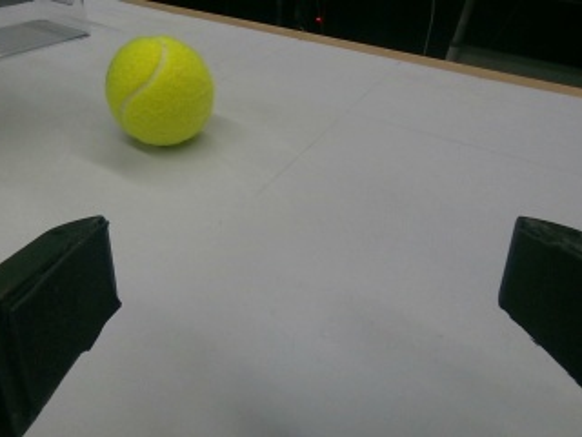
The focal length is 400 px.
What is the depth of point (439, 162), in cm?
26.2
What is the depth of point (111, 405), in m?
0.134
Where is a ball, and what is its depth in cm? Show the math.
Pixel: (157, 77)
Edges: (106, 91), (213, 91)
Apparent size = 213 − 106 = 107 px
Physical size ≈ 6.3 cm
Distance = focal length × physical size / apparent size = 400 × 6.3 / 107 = 23.6 cm
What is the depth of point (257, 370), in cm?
14.6
